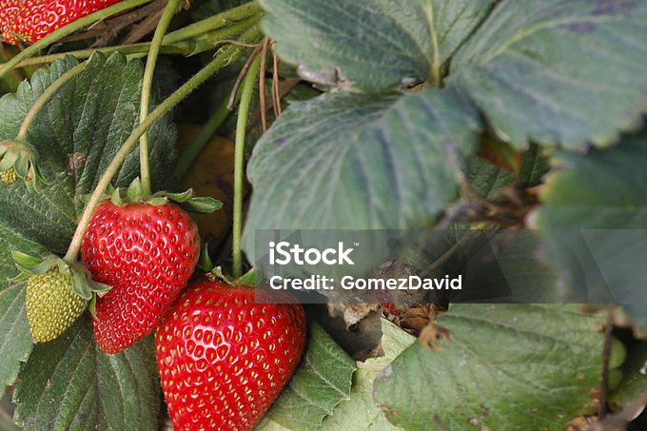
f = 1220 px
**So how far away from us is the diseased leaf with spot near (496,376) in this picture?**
11.9 inches

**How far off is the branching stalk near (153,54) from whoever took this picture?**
13.2 inches

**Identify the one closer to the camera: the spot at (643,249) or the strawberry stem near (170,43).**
the spot at (643,249)

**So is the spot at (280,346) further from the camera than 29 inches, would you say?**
no

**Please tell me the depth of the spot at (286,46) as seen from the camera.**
11.3 inches

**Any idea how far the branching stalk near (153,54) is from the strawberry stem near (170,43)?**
0.9 inches

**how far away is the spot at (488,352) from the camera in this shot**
11.9 inches

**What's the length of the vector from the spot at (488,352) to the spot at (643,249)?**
2.2 inches

